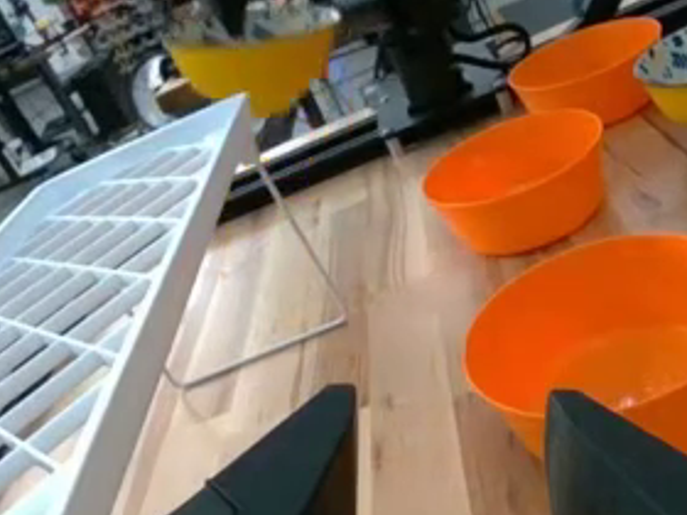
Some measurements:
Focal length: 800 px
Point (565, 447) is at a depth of 9.4 centimetres.
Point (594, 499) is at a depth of 8.5 centimetres.
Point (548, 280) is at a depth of 37.6 centimetres.
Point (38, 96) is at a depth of 420.4 centimetres.
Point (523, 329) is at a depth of 37.4 centimetres.
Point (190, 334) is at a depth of 60.0 centimetres.
